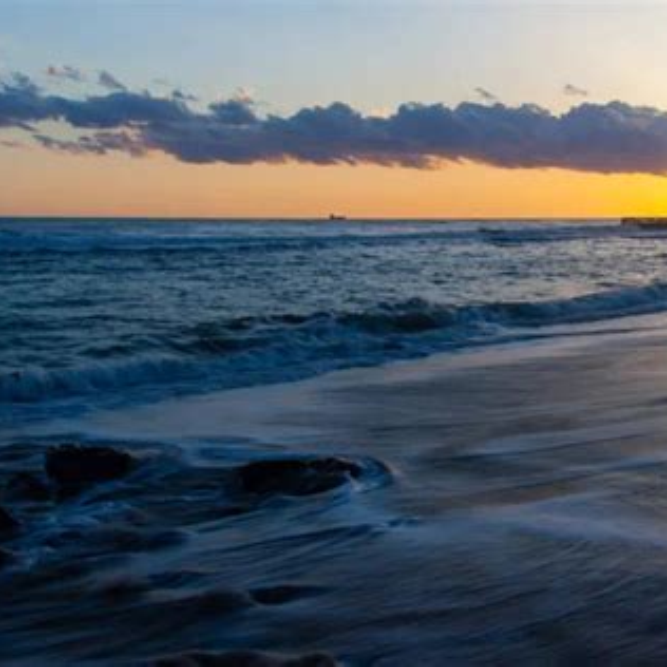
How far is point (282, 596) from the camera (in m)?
4.73
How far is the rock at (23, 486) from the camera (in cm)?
673.8
